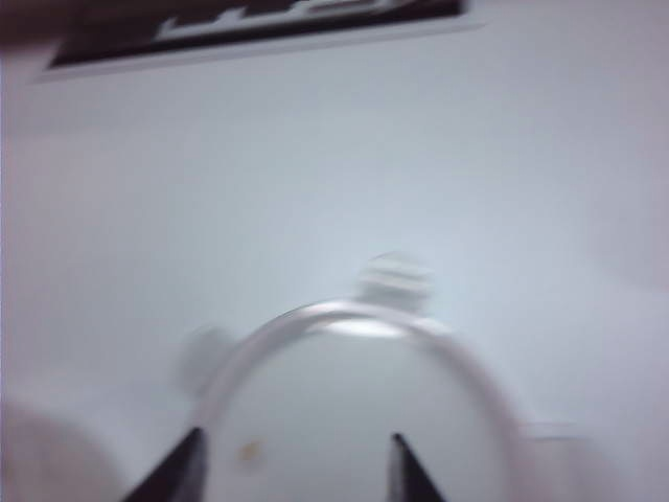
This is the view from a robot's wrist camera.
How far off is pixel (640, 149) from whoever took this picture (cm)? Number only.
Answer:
26.1
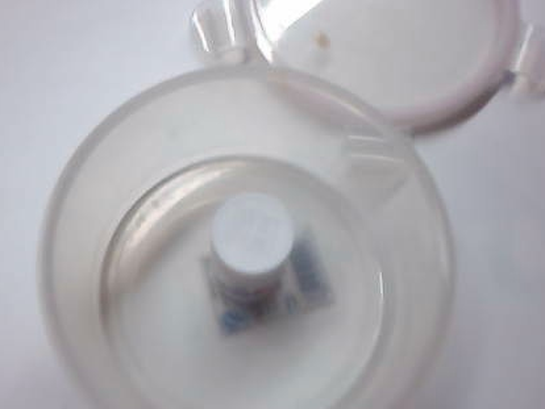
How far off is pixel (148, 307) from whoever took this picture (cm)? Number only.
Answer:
28.1
